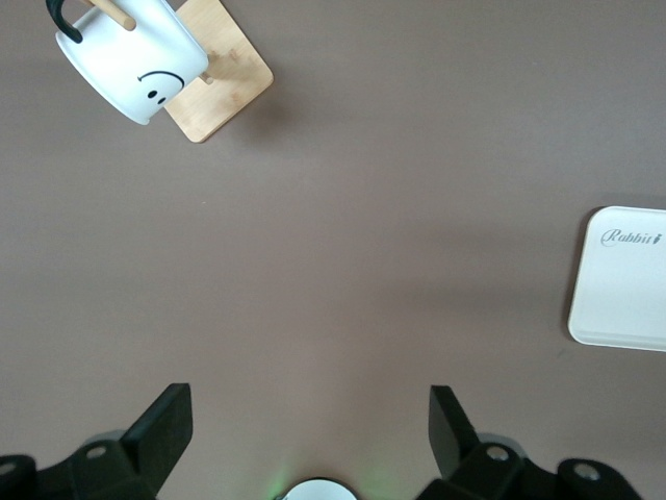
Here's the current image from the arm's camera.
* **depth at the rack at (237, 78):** 0.592 m
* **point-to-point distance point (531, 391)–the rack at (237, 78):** 0.682 m
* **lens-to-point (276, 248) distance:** 0.647 m
